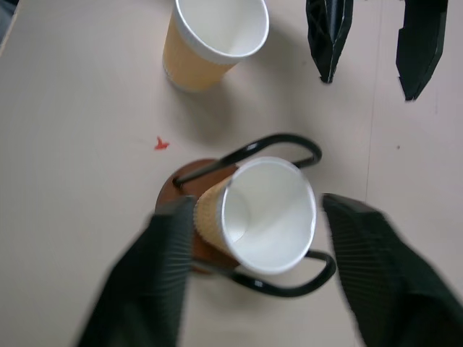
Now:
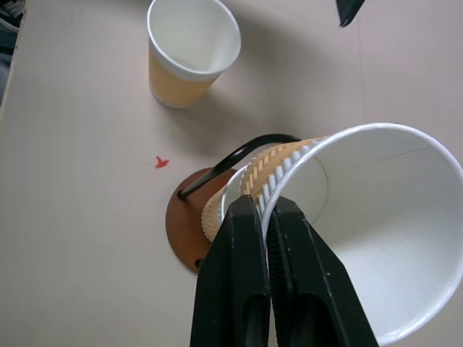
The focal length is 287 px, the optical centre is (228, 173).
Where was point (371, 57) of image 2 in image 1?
[387, 79]
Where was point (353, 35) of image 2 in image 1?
[373, 53]
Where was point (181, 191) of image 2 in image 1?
[177, 179]
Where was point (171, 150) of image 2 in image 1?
[174, 134]
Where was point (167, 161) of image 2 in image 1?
[167, 144]
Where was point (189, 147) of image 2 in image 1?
[192, 133]
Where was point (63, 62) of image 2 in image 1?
[74, 19]
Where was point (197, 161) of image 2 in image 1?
[198, 150]
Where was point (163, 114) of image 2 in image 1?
[172, 95]
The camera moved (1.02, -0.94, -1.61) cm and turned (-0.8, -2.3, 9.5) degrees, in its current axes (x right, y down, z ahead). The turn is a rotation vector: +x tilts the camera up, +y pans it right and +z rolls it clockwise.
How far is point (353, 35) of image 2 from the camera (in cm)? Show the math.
In image 1: (373, 53)
Lens distortion: small
Without the rotation = (373, 53) rotated by (0.8, 2.3, -9.5) degrees = (366, 22)
Parallax in x = 366 - 353 = 13 px
Pixels from centre = 366 - 228 = 138 px
Depth = (focal length * move right - pixels from centre * move ahead) / parallax = (287 * 1.02 - 138 * (-1.61)) / 13 = (292.74 - (-222.18)) / 13 = 514.92 / 13 = 39.6 cm
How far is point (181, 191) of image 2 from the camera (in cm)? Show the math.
In image 1: (177, 179)
Lens distortion: small
Without the rotation = (177, 179) rotated by (0.8, 2.3, -9.5) degrees = (190, 182)
Parallax in x = 190 - 181 = 9 px, too small to triangulate
Estimated depth ≈ 25.2 cm
